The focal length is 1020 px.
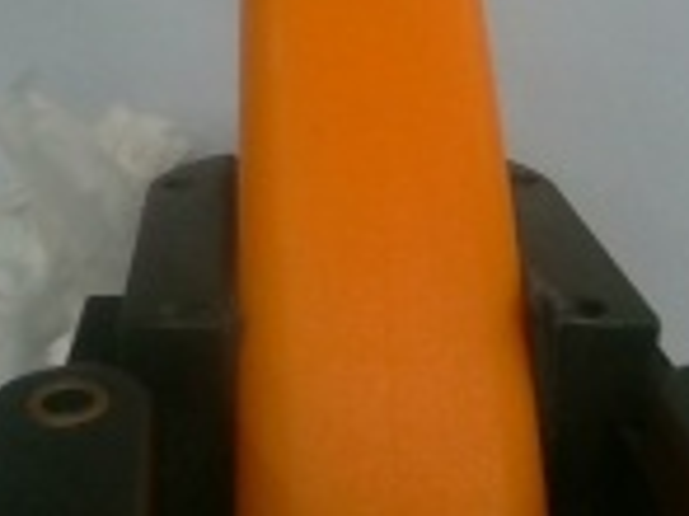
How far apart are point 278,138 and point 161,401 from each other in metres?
0.025

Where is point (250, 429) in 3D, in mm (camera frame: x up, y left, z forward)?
(-13, 7, 78)

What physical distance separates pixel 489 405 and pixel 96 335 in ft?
0.108

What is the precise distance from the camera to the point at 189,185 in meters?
0.102

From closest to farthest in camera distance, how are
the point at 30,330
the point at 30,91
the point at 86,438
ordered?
the point at 86,438
the point at 30,330
the point at 30,91

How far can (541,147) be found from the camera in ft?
0.592

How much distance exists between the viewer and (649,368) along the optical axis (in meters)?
0.079

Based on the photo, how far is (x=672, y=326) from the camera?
0.545 feet

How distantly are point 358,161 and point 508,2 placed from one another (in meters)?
0.121

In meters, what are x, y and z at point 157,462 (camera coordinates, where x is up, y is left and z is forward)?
(-0.014, 0.013, 0.071)

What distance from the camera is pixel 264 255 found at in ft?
0.272

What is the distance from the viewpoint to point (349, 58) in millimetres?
90

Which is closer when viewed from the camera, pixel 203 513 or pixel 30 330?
pixel 203 513

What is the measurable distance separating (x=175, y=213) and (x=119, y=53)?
0.101 metres

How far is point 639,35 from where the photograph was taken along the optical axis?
19.3 cm

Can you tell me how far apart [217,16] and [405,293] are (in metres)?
0.124

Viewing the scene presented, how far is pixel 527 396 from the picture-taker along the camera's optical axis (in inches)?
3.14

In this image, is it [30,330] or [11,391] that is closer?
[11,391]

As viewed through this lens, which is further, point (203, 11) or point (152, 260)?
point (203, 11)

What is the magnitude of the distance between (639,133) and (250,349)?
0.400 feet

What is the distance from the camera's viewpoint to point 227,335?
78 mm

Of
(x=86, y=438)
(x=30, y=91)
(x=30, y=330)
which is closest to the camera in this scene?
(x=86, y=438)

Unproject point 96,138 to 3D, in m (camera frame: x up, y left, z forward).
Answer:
(0.021, 0.044, 0.176)
